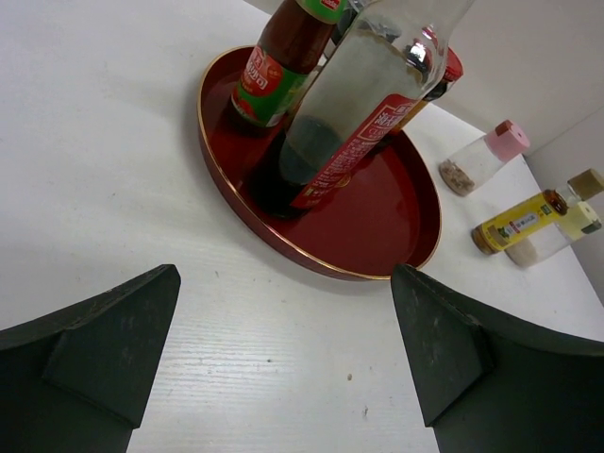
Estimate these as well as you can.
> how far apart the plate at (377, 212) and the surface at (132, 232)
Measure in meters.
0.258
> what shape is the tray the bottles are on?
the tray is round with a raised rim.
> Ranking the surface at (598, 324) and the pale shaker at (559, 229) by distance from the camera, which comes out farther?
surface at (598, 324)
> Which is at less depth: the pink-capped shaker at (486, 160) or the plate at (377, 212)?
plate
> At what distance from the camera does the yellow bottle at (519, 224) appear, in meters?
0.452
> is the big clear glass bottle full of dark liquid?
no, it's only partly full, with dark liquid near the bottom.
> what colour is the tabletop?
the tabletop is white.
